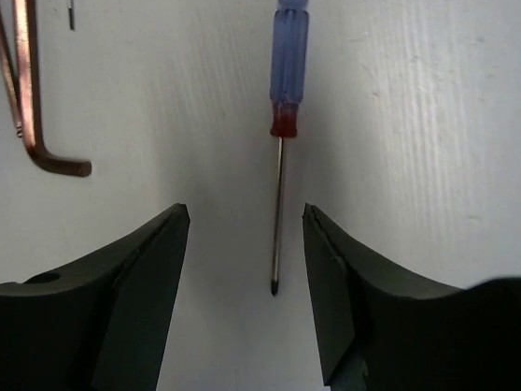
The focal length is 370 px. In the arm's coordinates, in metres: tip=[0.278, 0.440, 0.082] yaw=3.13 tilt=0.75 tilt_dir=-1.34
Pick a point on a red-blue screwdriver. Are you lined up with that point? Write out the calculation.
Red-blue screwdriver: pixel (290, 23)
Going straight down, the gripper lands at: (273, 183)
Offset right in the image ≈ 0.010 m
Offset up in the image ≈ 0.084 m
Image right, in the arm's axes = (cos(yaw), sin(yaw)) = (cos(3.13), sin(3.13)) = (-1.000, 0.012)
Image up, in the arm's axes = (-sin(yaw), cos(yaw)) = (-0.012, -1.000)
Move = offset right × image right + offset up × image up = 0.010 × (-1.000, 0.012) + 0.084 × (-0.012, -1.000) = (-0.011, -0.084) m
New position = tip + move = (0.278, 0.440) + (-0.011, -0.084) = (0.267, 0.356) m
Length of the move = √((-0.011)² + (-0.084)²) = 0.085 m
Lined up (within 0.02 m)? 0.085 ≥ 0.02, so no
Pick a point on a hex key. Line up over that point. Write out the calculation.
Hex key: pixel (24, 92)
Going straight down, the gripper lands at: (273, 183)
Offset right in the image ≈ -0.163 m
Offset up in the image ≈ 0.052 m
Image right, in the arm's axes = (cos(yaw), sin(yaw)) = (cos(3.13), sin(3.13)) = (-1.000, 0.012)
Image up, in the arm's axes = (-sin(yaw), cos(yaw)) = (-0.012, -1.000)
Move = offset right × image right + offset up × image up = -0.163 × (-1.000, 0.012) + 0.052 × (-0.012, -1.000) = (0.162, -0.054) m
New position = tip + move = (0.278, 0.440) + (0.162, -0.054) = (0.440, 0.386) m
Length of the move = √(0.162² + (-0.054)²) = 0.171 m
Lined up before moving (within 0.02 m)? 0.171 ≥ 0.02, so no
